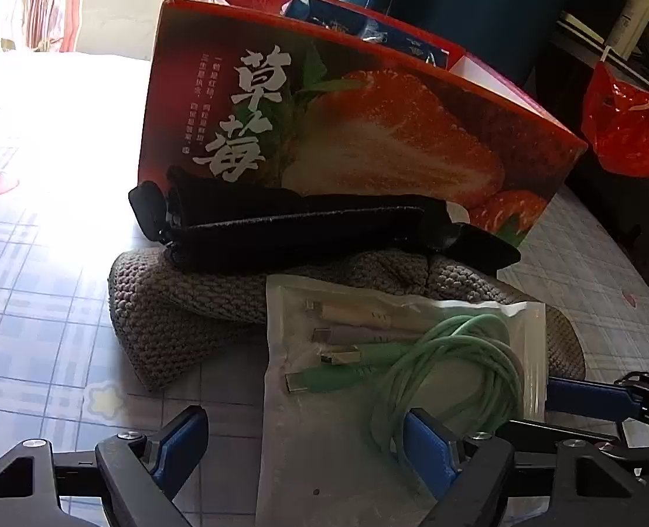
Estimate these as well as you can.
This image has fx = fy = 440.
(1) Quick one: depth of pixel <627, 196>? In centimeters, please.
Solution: Its depth is about 85.0 centimeters.
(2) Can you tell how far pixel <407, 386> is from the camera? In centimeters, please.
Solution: That's 17.2 centimeters.
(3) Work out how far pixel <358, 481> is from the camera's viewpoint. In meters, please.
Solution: Around 0.160 meters.
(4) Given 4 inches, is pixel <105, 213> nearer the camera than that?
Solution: No
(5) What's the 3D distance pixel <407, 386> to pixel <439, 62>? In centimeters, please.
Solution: Roughly 26.6 centimeters in a straight line.
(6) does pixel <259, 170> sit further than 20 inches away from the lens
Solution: No
